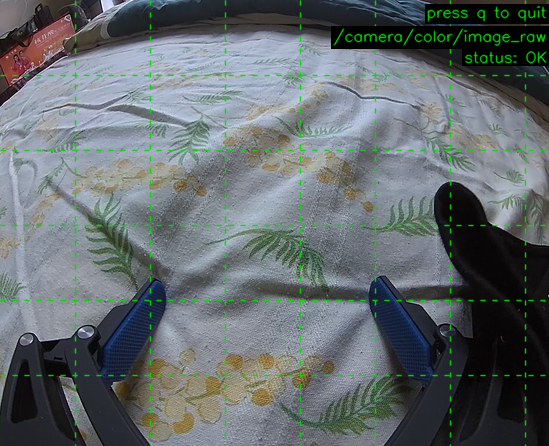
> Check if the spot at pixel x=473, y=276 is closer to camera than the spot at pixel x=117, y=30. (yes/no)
Yes.
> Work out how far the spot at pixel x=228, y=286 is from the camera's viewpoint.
4.0 inches.
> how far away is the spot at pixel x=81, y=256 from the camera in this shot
4.1 inches.
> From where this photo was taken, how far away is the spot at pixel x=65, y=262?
3.9 inches.
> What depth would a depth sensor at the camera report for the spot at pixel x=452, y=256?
4.3 inches.
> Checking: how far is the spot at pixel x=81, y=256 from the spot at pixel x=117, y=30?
27.3 inches.
